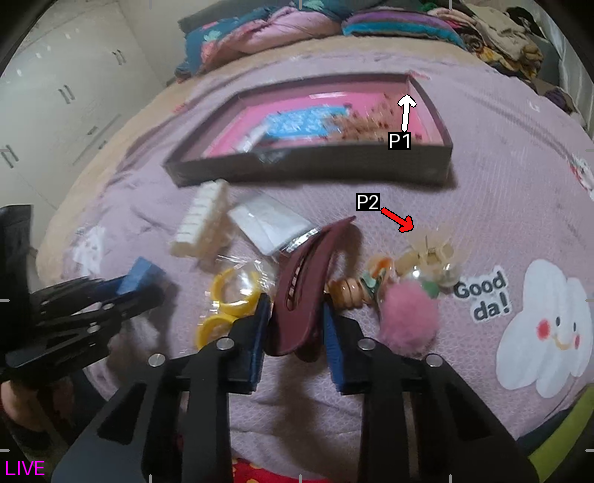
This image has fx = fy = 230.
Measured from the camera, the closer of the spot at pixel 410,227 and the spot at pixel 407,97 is the spot at pixel 410,227.
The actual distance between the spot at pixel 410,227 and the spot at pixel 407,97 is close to twenty-five centimetres.
